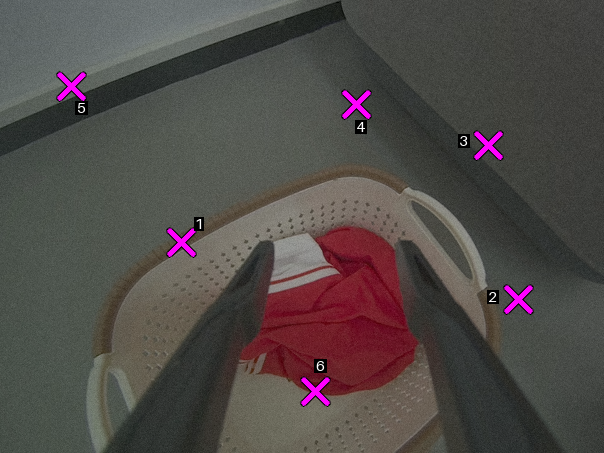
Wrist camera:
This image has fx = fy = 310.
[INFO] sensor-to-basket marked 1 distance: 26.9 cm
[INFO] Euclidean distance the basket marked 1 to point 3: 33.9 cm
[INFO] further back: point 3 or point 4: Point 4
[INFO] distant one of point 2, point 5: Point 5
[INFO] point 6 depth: 32.9 cm
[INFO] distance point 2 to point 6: 30.3 cm
